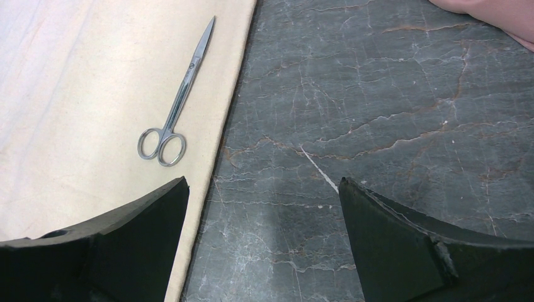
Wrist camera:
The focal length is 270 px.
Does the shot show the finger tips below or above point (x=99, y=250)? Above
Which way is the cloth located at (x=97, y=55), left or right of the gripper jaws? Left
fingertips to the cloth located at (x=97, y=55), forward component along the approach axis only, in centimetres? 21.6 centimetres
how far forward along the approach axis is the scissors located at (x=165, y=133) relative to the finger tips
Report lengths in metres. 0.094 metres
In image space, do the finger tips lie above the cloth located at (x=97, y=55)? No
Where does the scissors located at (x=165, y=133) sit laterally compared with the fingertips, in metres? Left by 0.093 metres
